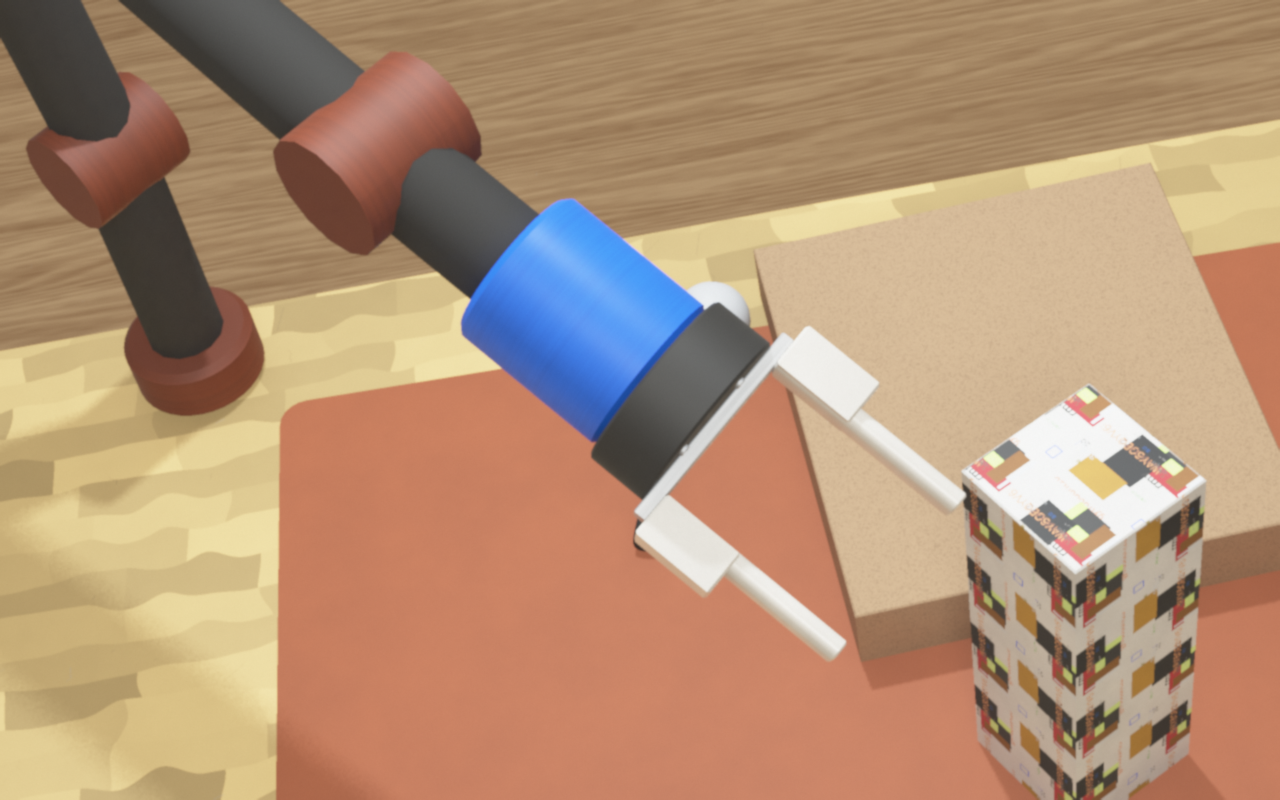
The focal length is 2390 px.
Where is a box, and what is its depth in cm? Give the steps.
Location: (1083, 601)
Edges: (969, 592), (1198, 592)
Apparent size = 1198 - 969 = 229 px
Real size: about 9.7 cm
Depth = focal length * real size / apparent size = 2390 * 9.7 / 229 = 101.2 cm
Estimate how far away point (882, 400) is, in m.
1.229
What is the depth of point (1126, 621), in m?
0.993
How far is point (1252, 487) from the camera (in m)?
1.162
